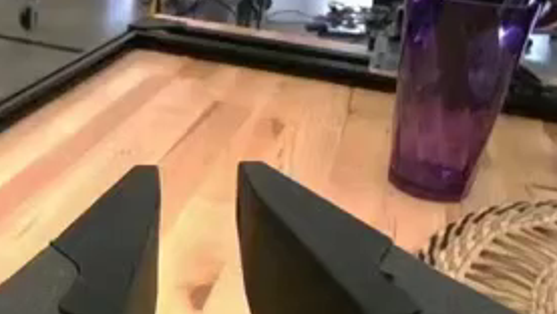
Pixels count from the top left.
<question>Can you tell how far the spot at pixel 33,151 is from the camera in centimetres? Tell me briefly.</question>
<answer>Roughly 50.7 cm.</answer>
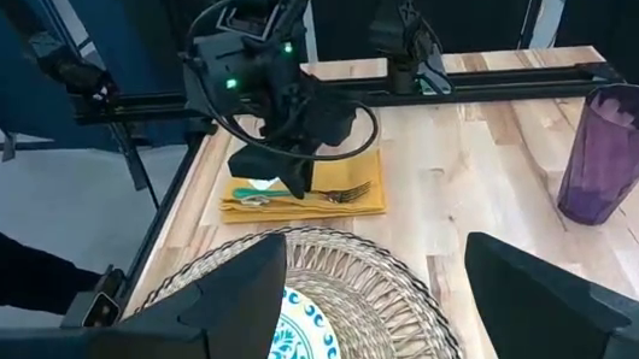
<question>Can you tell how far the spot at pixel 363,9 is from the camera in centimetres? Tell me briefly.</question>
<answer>Roughly 132.6 cm.</answer>
